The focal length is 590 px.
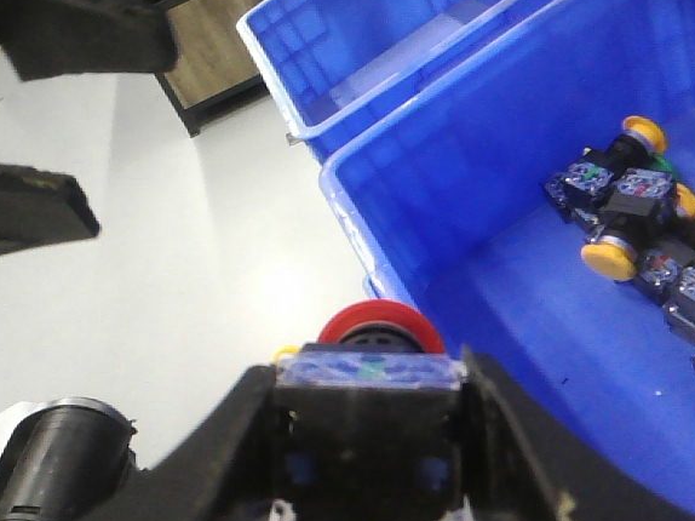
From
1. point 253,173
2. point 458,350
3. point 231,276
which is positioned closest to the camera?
point 458,350

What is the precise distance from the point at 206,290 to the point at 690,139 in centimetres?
137.8

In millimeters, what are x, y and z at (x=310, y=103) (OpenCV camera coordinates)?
(-55, -234, 885)

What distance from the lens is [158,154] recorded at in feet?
8.183

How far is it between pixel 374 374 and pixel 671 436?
1.103ft

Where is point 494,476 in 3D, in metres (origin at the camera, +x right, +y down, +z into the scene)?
(0.022, 0.033, 0.092)

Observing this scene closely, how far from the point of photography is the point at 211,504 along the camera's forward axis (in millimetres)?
72

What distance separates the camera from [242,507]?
85mm

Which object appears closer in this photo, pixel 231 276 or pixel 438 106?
pixel 438 106

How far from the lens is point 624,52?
0.470m

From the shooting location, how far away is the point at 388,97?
49.1 cm

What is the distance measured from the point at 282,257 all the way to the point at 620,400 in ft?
4.418

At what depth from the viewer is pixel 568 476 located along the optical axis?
7.4 cm

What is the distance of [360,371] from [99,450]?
13.52 inches

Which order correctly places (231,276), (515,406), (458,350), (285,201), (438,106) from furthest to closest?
1. (285,201)
2. (231,276)
3. (458,350)
4. (438,106)
5. (515,406)

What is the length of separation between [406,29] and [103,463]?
2.383 ft

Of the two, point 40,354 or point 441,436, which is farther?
point 40,354

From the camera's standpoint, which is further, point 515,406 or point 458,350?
point 458,350

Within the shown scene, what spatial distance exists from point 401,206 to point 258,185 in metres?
1.580

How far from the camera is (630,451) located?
0.373 meters

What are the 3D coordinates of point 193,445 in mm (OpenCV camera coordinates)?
(-22, 26, 85)

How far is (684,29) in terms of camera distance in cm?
46.7

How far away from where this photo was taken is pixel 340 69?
2.923 ft
